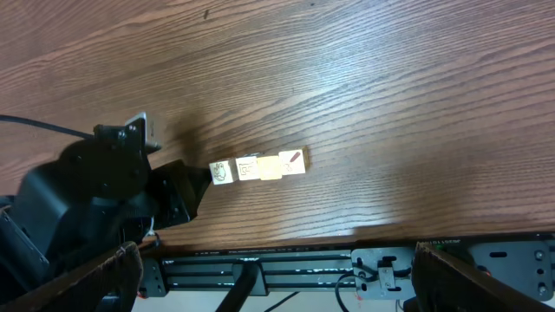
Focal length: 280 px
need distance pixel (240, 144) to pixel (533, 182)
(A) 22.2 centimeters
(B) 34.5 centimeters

B

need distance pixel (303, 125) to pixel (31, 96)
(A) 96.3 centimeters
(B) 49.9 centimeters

B

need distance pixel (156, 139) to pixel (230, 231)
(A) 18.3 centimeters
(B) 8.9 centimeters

A

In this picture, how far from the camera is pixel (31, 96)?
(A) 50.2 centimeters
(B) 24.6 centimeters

A

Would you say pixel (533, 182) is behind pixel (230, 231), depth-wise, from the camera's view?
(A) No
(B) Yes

A

